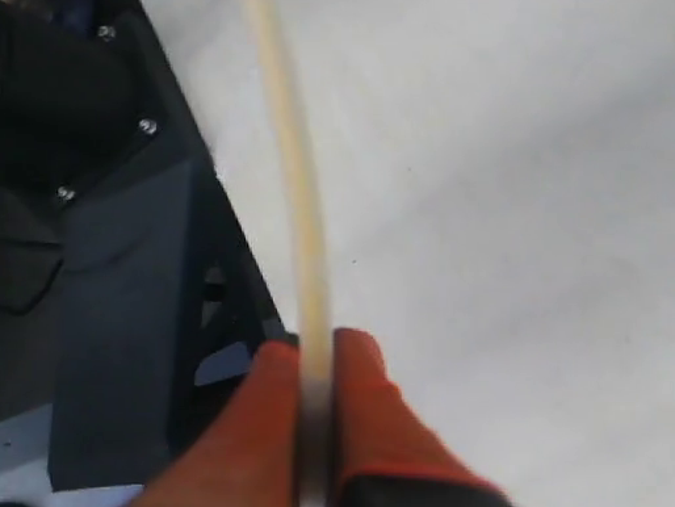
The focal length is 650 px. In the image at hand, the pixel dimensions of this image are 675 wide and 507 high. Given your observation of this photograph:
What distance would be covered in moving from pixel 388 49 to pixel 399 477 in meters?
0.289

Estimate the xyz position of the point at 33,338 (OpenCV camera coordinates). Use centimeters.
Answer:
(-69.9, 19.4, 149.7)

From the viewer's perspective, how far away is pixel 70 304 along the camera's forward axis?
1.342ft

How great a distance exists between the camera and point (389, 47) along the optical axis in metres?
0.330

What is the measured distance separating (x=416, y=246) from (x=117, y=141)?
0.611ft

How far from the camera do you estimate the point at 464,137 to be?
1.007 ft

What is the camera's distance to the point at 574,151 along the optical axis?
284 mm

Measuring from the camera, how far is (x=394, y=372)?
0.311 m

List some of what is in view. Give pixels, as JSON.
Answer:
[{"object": "stick", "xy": [285, 129]}]

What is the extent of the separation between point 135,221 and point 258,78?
0.111m

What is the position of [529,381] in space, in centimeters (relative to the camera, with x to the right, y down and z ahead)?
(8.1, 5.4, 28.3)

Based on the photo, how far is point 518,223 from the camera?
0.956ft

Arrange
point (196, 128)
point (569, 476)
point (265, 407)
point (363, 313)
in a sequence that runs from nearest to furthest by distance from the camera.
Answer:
point (265, 407)
point (569, 476)
point (363, 313)
point (196, 128)

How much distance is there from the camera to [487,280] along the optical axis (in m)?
0.295

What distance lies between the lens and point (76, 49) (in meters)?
0.336

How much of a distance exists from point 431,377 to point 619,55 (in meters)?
0.164

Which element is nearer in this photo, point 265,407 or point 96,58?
point 265,407

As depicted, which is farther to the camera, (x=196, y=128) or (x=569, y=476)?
(x=196, y=128)
